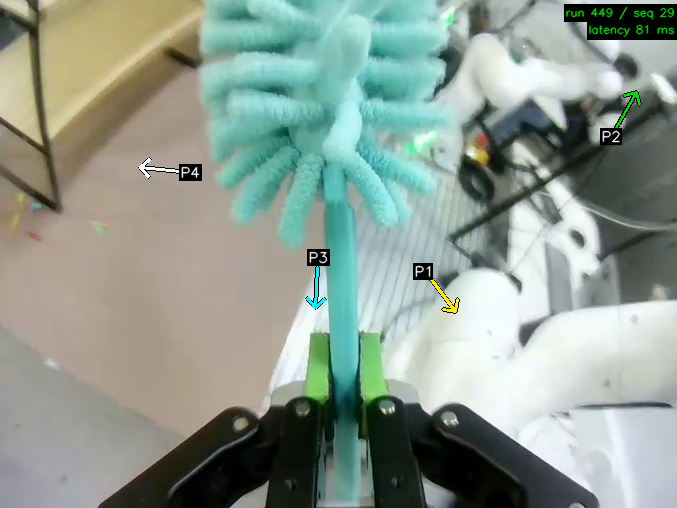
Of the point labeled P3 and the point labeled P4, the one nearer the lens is the point labeled P4.
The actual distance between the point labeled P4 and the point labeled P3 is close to 431 mm.
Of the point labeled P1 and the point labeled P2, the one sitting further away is the point labeled P2.
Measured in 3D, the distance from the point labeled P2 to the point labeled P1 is 3785 mm.
